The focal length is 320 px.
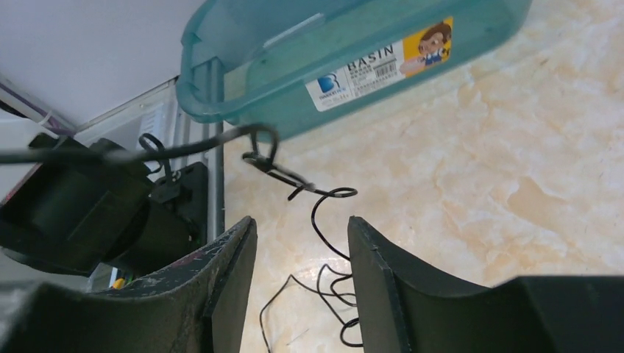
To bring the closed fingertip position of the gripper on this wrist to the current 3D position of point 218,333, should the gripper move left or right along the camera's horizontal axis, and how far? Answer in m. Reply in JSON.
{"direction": "left", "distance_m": 0.021}

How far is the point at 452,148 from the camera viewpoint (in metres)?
0.258

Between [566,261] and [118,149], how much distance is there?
302 millimetres

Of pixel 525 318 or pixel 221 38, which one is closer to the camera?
pixel 525 318

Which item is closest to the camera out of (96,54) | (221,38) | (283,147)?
(283,147)

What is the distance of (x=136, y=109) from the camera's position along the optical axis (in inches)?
19.56

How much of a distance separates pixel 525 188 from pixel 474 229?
4.6 cm

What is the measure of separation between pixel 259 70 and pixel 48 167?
0.942 ft

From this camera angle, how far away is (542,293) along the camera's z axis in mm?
33

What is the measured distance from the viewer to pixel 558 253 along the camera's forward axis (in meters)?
0.193

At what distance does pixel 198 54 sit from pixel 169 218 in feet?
0.663

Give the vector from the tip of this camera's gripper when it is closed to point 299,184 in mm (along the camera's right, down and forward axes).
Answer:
(-8, -15, 150)

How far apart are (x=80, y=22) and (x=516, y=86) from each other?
522 millimetres

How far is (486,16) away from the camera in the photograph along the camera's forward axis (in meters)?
0.251

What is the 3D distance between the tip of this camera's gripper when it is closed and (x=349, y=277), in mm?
107

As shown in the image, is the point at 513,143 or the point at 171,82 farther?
the point at 171,82

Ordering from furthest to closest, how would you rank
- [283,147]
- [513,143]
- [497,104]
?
[283,147]
[497,104]
[513,143]

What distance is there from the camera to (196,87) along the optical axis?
318 mm

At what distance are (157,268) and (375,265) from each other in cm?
23.3

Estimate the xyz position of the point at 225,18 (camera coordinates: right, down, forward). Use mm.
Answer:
(-112, -208, 410)

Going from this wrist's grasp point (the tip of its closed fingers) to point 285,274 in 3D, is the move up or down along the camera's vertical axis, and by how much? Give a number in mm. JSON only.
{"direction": "down", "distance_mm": 57}

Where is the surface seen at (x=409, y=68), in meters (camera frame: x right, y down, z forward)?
(0.084, -0.096, 0.275)

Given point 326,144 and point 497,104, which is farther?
point 326,144

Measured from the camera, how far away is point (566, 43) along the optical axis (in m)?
0.267

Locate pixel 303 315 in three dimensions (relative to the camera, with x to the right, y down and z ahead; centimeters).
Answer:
(-0.6, 10.1, 23.4)

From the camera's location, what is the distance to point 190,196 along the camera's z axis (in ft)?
1.082

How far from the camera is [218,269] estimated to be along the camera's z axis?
0.087m
